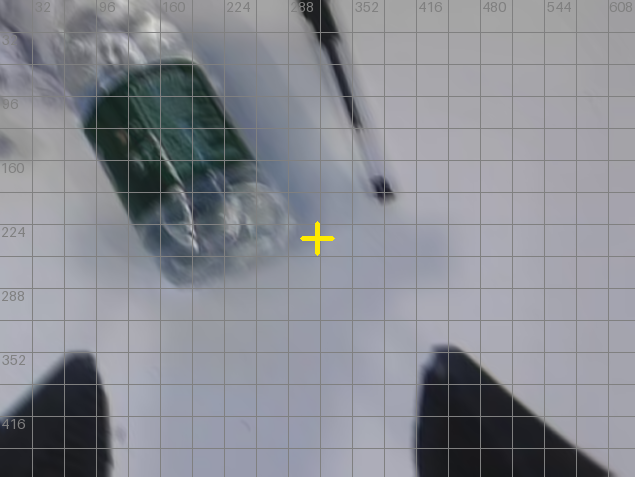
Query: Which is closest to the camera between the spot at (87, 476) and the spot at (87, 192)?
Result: The spot at (87, 476)
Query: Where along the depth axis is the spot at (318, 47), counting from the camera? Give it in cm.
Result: About 37.5cm
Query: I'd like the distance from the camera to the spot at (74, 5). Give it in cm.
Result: About 33.4cm
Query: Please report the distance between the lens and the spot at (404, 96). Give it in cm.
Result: About 36.9cm
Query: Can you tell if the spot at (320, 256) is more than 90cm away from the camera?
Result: No
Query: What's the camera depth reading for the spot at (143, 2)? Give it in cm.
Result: About 33.6cm
